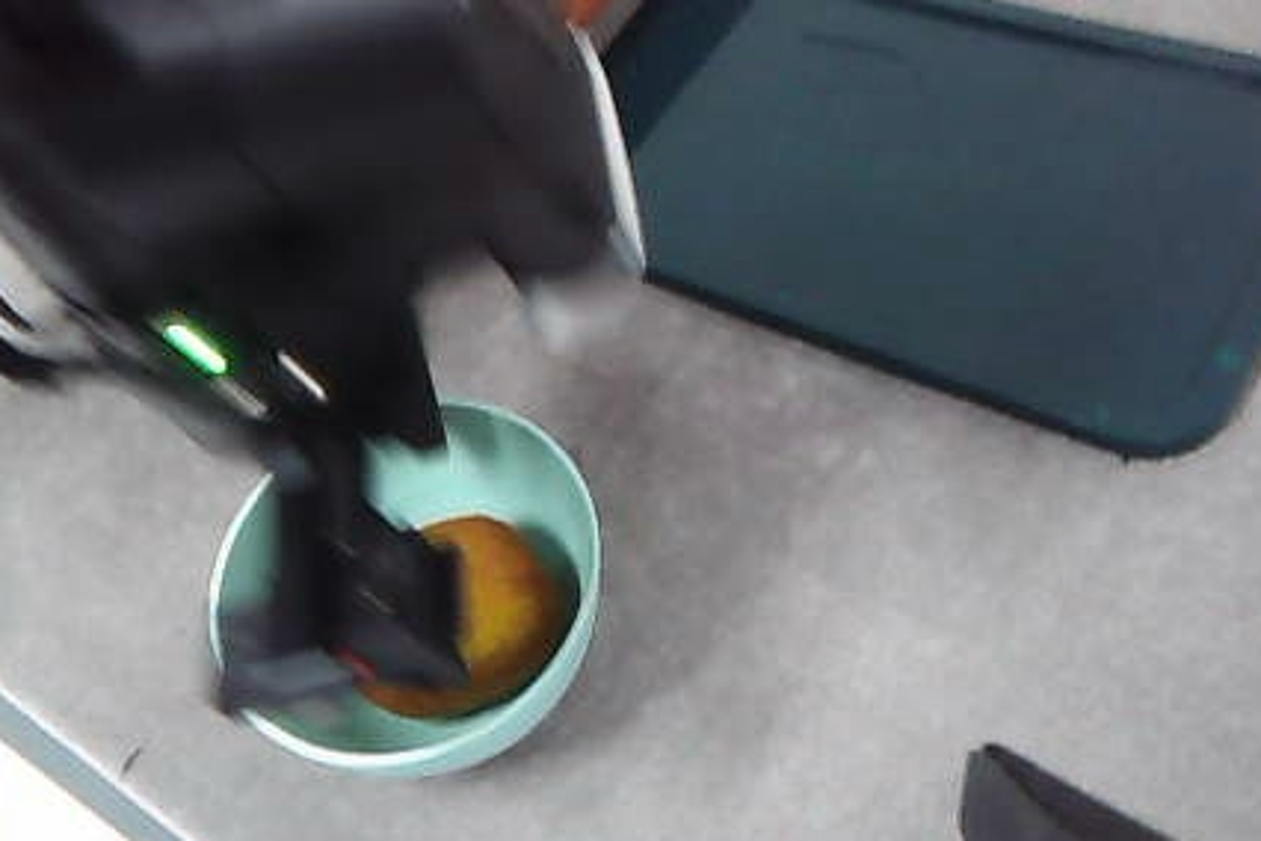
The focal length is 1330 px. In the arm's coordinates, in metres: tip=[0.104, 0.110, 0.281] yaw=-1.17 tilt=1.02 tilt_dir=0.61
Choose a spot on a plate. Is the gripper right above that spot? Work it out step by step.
Plate: at (999, 179)
Spot straight below the gripper: below the image
Offset right in the image: about 0.109 m
Offset up in the image: about 0.306 m
Image right, in the arm's axes = (cos(yaw), sin(yaw)) = (cos(-1.17), sin(-1.17)) = (0.390, -0.921)
Image up, in the arm's axes = (-sin(yaw), cos(yaw)) = (0.921, 0.390)
Move = offset right * image right + offset up * image up = 0.109 * (0.390, -0.921) + 0.306 * (0.921, 0.390) = (0.324, 0.019) m
Target = tip + move = (0.104, 0.110) + (0.324, 0.019) = (0.428, 0.129) m
Length of the move = sqrt(0.324^2 + 0.019^2) = 0.325 m
Lined up (within 0.02 m)? 0.325 >= 0.02, so no
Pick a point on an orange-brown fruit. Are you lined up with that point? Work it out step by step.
Orange-brown fruit: at (516, 608)
Spot straight below the gripper: below the image
Offset right in the image: about -0.057 m
Offset up in the image: about 0.144 m
Image right, in the arm's axes = (cos(yaw), sin(yaw)) = (cos(-1.17), sin(-1.17)) = (0.390, -0.921)
Image up, in the arm's axes = (-sin(yaw), cos(yaw)) = (0.921, 0.390)
Move = offset right * image right + offset up * image up = -0.057 * (0.390, -0.921) + 0.144 * (0.921, 0.390) = (0.110, 0.109) m
Target = tip + move = (0.104, 0.110) + (0.110, 0.109) = (0.214, 0.219) m
Length of the move = sqrt(0.110^2 + 0.109^2) = 0.155 m
Lined up (within 0.02 m)? 0.155 >= 0.02, so no
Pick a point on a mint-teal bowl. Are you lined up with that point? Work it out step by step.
Mint-teal bowl: at (555, 493)
Spot straight below the gripper: below the image
Offset right in the image: about -0.044 m
Offset up in the image: about 0.180 m
Image right, in the arm's axes = (cos(yaw), sin(yaw)) = (cos(-1.17), sin(-1.17)) = (0.390, -0.921)
Image up, in the arm's axes = (-sin(yaw), cos(yaw)) = (0.921, 0.390)
Move = offset right * image right + offset up * image up = -0.044 * (0.390, -0.921) + 0.180 * (0.921, 0.390) = (0.149, 0.111) m
Target = tip + move = (0.104, 0.110) + (0.149, 0.111) = (0.253, 0.221) m
Length of the move = sqrt(0.149^2 + 0.111^2) = 0.186 m
Lined up (within 0.02 m)? 0.186 >= 0.02, so no
